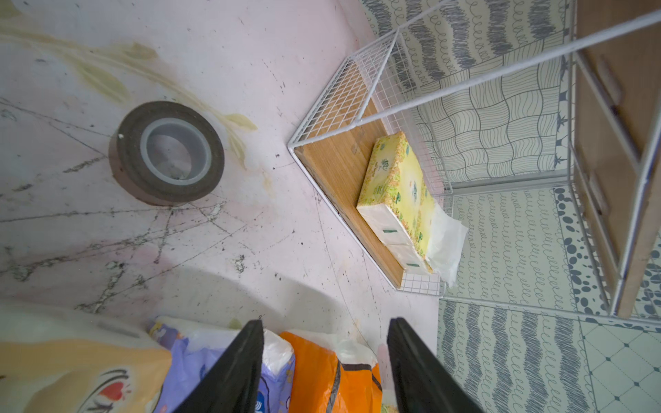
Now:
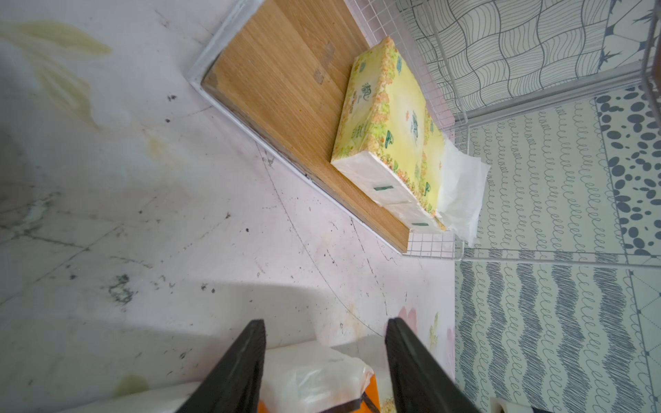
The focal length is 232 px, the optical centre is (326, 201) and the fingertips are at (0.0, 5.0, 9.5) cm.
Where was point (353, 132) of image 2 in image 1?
[375, 189]
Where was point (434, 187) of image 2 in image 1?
[425, 237]
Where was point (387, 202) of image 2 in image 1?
[390, 242]
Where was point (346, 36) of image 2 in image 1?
[372, 124]
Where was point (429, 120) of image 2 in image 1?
[425, 188]
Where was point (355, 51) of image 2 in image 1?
[377, 134]
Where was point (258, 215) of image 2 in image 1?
[308, 235]
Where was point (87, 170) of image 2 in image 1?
[237, 191]
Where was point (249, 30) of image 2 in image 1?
[320, 119]
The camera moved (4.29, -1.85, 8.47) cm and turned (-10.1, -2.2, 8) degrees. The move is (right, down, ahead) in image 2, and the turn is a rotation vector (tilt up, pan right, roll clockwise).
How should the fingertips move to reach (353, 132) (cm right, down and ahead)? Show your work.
Same point in image 1: (375, 189)
Lens distortion: small
With the camera's turn undone = (375, 189) rotated by (10.1, 2.2, -8) degrees = (381, 139)
Disparity in x = 381 - 353 = 28 px
Pixels from centre = 381 - 326 = 55 px
Depth = (focal length · move right - pixels from centre · move ahead) / disparity = (232 · 4.29 - 55 · 8.47) / 28 = (995.28 - 465.85) / 28 = 529.43 / 28 = 18.9 cm
Right of the camera ≈ 2.3 cm
Down from the camera ≈ -5.3 cm
From the fingertips = (right, down, depth) - fingertips = (2.3, -5.3, 18.9) - (0.0, 5.0, 9.5) = (2.3, -10.3, 9.4) cm
Between the fingers? no
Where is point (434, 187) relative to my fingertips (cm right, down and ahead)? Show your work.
Same point in image 1: (425, 237)
Lens distortion: small
With the camera's turn undone = (425, 237) rotated by (10.1, 2.2, -8) degrees = (436, 181)
Disparity in y = 181 - 187 = -6 px, too small to triangulate
Estimated depth ≈ 26.6 cm
Right of the camera = (x - centre x) · depth / focal length = (434 - 326) · 26.6 / 232 = 12.4 cm
Down from the camera = (y - centre y) · depth / focal length = (187 - 201) · 26.6 / 232 = -1.6 cm
From the fingertips = (right, down, depth) - fingertips = (12.4, -1.6, 26.6) - (0.0, 5.0, 9.5) = (12.4, -6.6, 17.1) cm
Between the fingers? no
